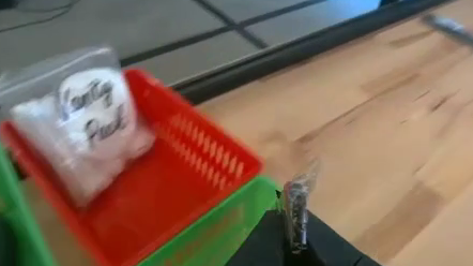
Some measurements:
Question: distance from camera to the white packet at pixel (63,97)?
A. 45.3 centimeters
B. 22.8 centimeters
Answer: B

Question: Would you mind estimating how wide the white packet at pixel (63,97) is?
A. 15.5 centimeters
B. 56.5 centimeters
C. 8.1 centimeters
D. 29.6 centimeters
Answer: C

